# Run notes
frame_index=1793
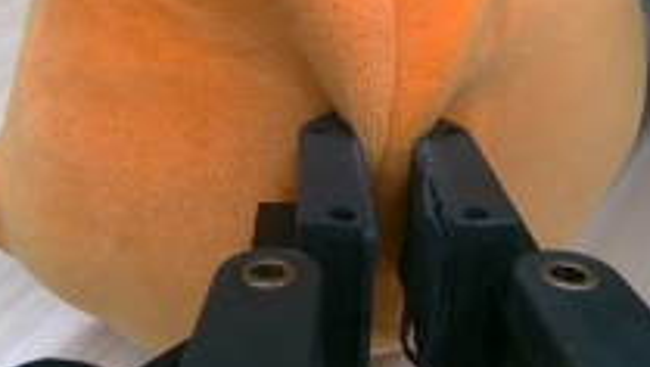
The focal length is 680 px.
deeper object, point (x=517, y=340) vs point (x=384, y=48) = point (x=384, y=48)
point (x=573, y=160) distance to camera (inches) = 4.7
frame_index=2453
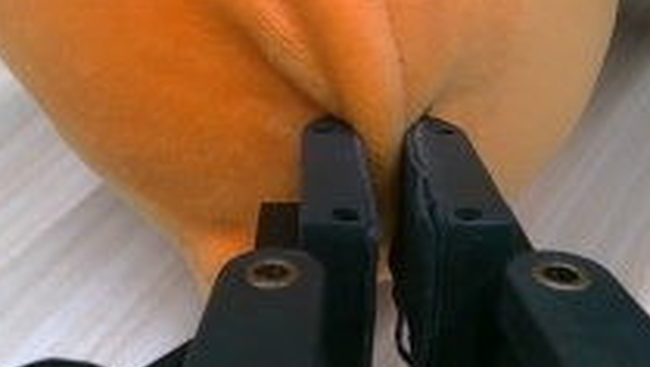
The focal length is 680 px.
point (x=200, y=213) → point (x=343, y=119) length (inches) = 1.1
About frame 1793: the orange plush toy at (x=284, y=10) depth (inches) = 3.5
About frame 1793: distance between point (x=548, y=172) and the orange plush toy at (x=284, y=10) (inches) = 2.2
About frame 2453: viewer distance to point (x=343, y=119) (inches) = 3.6
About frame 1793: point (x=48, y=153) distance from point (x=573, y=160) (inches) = 3.5
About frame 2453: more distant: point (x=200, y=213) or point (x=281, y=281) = point (x=200, y=213)
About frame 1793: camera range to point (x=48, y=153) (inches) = 4.2
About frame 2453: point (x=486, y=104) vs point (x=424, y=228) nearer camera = point (x=424, y=228)
